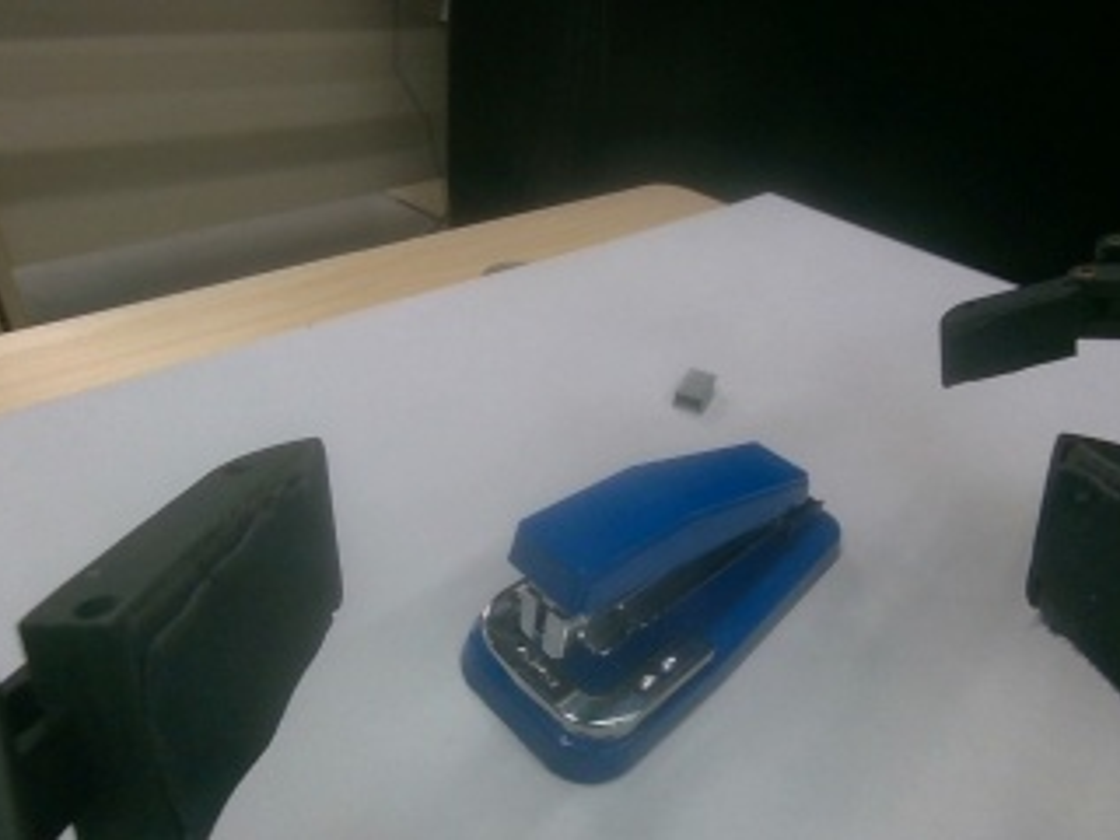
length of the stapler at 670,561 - 11.2 centimetres
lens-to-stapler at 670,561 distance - 19.2 centimetres
